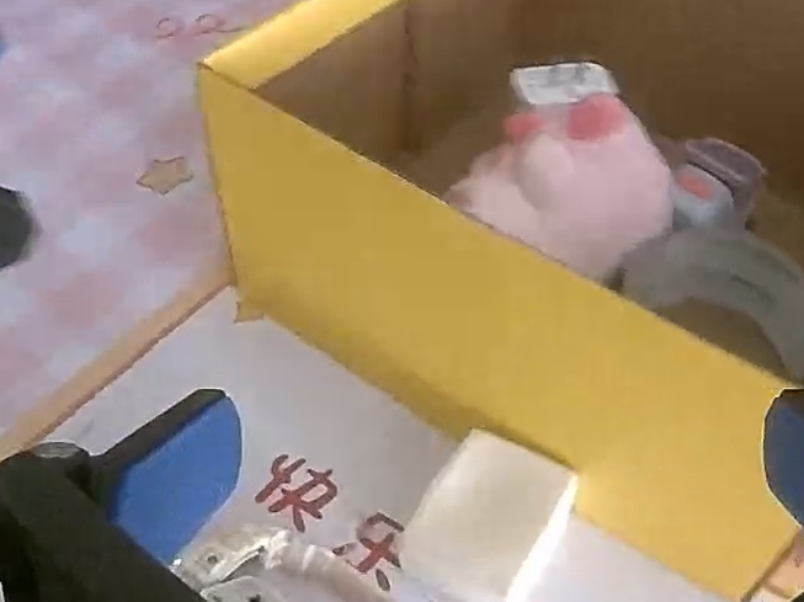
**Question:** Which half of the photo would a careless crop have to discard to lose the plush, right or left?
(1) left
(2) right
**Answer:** (2)

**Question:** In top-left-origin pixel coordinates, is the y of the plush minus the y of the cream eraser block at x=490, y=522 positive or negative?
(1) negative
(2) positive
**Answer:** (1)

